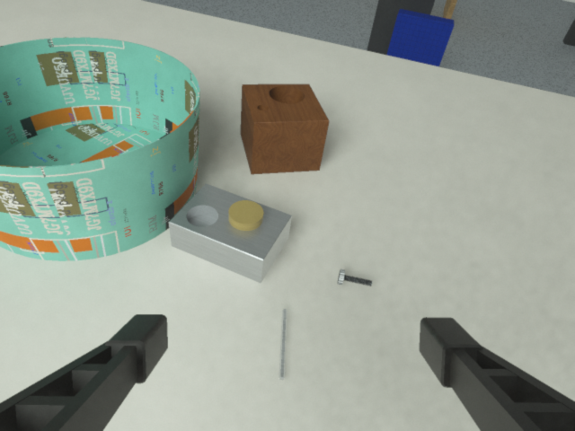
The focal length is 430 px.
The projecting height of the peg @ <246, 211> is 0.7 cm.
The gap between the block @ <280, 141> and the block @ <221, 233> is 6.2 cm.
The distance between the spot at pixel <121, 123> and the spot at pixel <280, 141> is 17.8 cm.
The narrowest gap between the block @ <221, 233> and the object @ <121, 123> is 1.0 cm.
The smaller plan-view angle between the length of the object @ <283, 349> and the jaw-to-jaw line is 89°.
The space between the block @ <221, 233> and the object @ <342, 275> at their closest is 5.1 cm.
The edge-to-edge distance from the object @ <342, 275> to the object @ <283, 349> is 4.7 cm.
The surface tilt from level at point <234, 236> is 0°.
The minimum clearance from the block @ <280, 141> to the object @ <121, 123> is 4.9 cm.
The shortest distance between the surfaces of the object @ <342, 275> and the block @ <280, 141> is 13.5 cm.
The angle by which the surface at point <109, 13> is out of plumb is 90°.
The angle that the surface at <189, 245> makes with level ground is 90°.
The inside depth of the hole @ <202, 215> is 1.0 cm.
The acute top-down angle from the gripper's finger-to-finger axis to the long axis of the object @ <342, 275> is 10°.
